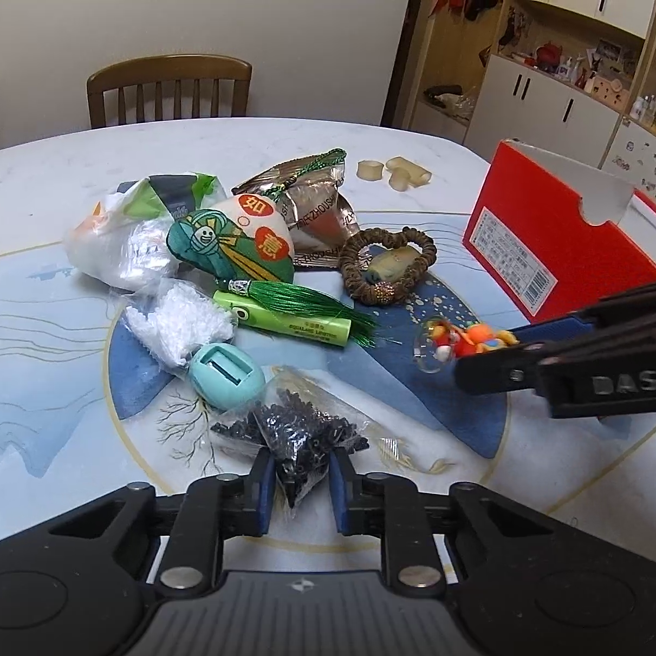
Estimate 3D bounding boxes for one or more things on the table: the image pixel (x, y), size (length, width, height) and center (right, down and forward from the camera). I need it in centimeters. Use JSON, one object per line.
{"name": "green tube", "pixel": [333, 331], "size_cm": [7.8, 1.0, 1.7], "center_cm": [-2.8, -0.3, 23.0]}

